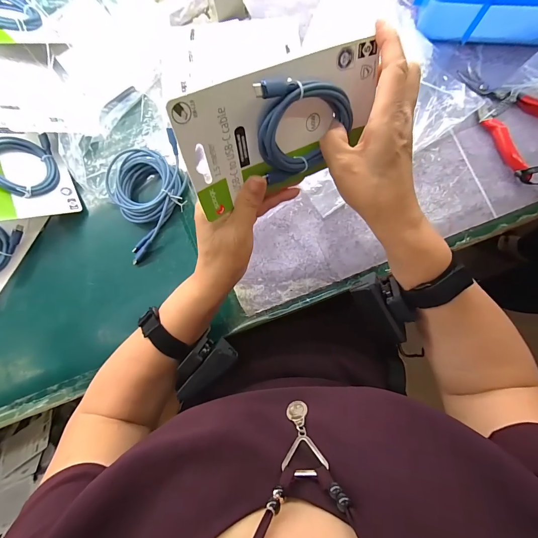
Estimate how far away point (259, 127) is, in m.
0.236
